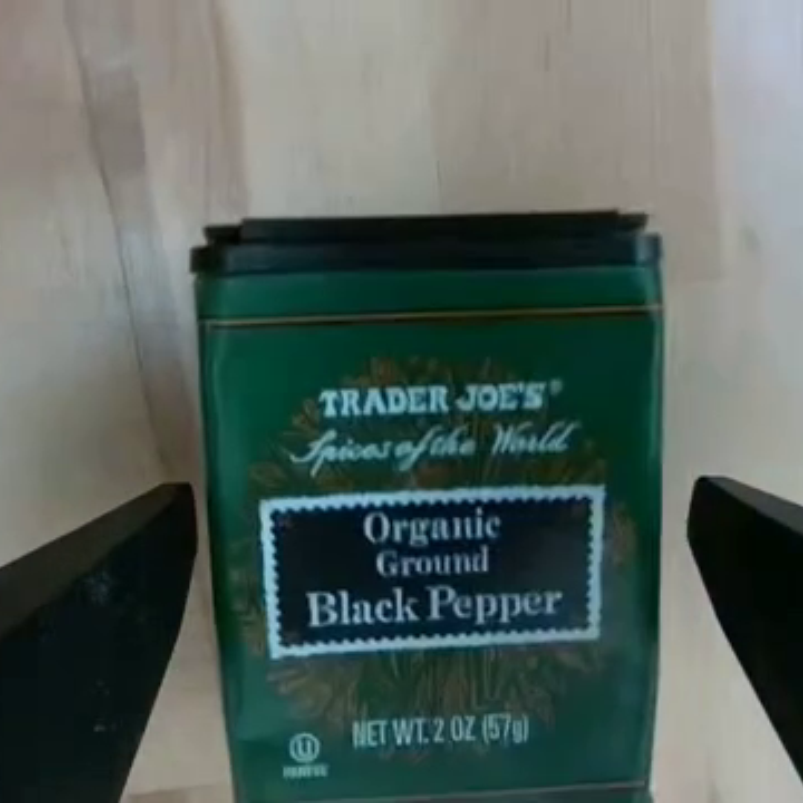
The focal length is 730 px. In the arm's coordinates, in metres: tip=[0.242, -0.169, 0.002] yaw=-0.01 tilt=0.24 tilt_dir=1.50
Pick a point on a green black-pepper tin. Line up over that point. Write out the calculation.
Green black-pepper tin: pixel (429, 514)
Where the gripper would land: (462, 520)
Error right in the picture ≈ -0.006 m
Error up in the picture ≈ 0.006 m
Picture right, in the arm's axes = (cos(yaw), sin(yaw)) = (cos(-0.01), sin(-0.01)) = (1.000, -0.010)
Picture up, in the arm's axes = (-sin(yaw), cos(yaw)) = (0.010, 1.000)
Move = error right × picture right + error up × picture up = -0.006 × (1.000, -0.010) + 0.006 × (0.010, 1.000) = (-0.006, 0.006) m
Target = tip + move = (0.242, -0.169) + (-0.006, 0.006) = (0.236, -0.163) m
Length of the move = √((-0.006)² + 0.006²) = 0.008 m
Lined up to begin with (within 0.02 m)? 0.008 < 0.02, so yes
